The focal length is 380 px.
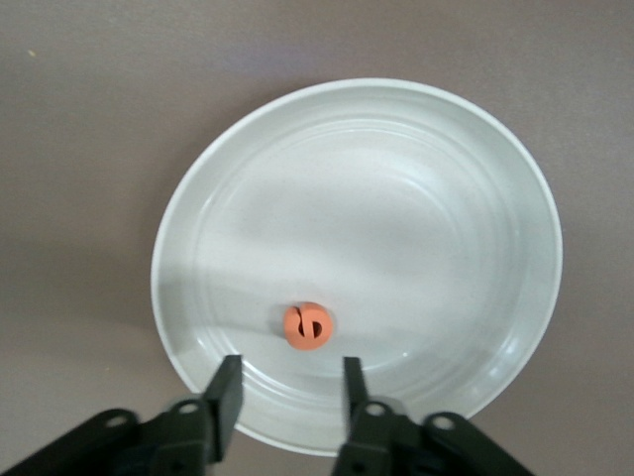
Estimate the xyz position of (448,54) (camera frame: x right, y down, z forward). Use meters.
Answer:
(0.060, -0.086, 0.177)

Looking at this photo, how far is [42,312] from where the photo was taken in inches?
7.88

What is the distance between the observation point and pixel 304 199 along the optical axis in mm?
188

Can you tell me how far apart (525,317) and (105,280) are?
22.2 cm

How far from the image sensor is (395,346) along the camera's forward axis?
22.0cm

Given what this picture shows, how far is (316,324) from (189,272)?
0.237 ft

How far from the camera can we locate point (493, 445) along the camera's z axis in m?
0.10

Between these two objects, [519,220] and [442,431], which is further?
[519,220]

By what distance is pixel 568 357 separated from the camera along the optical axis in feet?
0.79

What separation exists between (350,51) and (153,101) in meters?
0.09

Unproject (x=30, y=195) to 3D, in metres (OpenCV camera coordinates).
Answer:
(-0.138, -0.021, 0.181)

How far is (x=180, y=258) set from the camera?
18.1 cm

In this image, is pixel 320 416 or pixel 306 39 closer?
pixel 306 39

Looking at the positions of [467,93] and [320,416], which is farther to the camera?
[320,416]

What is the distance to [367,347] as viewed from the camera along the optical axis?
0.718ft

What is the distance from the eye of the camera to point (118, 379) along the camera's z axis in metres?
0.22

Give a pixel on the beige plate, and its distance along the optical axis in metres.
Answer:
(516,187), 0.180 metres

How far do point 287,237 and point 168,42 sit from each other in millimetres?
102
